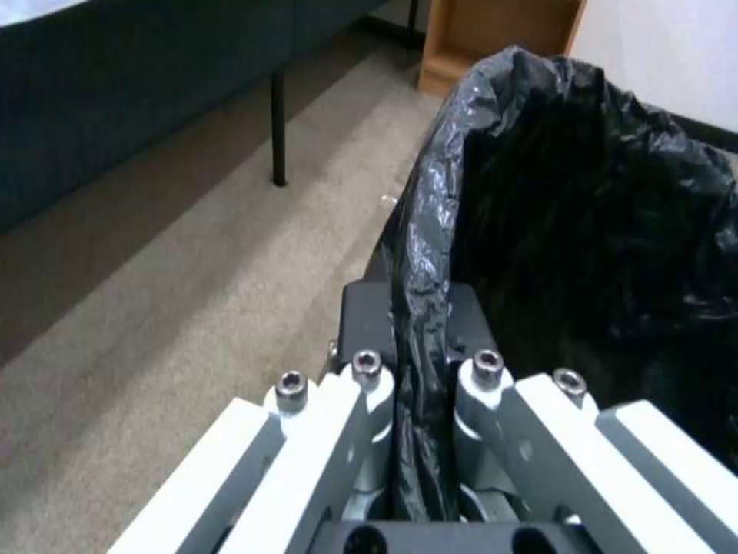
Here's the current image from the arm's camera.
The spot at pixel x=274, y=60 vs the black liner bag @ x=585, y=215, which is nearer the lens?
the black liner bag @ x=585, y=215
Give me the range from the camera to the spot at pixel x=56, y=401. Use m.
about 0.423 m
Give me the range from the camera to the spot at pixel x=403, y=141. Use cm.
about 96.1 cm
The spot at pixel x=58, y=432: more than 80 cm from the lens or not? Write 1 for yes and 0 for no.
0
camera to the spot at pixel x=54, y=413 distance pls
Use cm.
about 41.5 cm
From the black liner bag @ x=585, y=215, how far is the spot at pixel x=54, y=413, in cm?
about 53.0 cm
